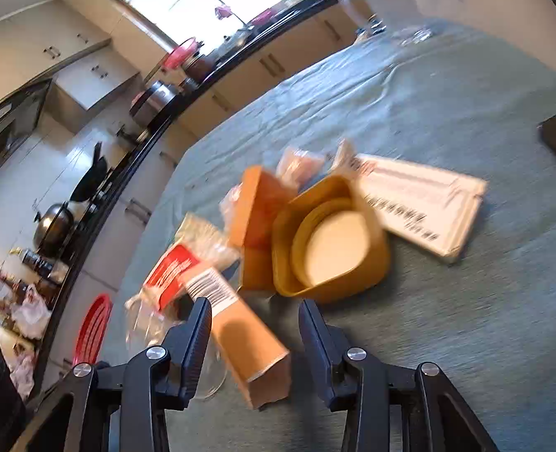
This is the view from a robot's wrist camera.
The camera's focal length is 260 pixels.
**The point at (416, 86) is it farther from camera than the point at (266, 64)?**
no

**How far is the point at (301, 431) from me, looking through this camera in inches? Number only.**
4.1

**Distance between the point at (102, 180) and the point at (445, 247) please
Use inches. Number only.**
59.3

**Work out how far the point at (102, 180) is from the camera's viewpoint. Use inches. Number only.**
45.3

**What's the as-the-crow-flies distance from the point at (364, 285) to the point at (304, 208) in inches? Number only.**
2.5

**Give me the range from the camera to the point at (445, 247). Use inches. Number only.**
4.4

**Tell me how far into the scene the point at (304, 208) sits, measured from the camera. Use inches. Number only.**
6.6

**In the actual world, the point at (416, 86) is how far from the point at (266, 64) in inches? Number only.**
49.0

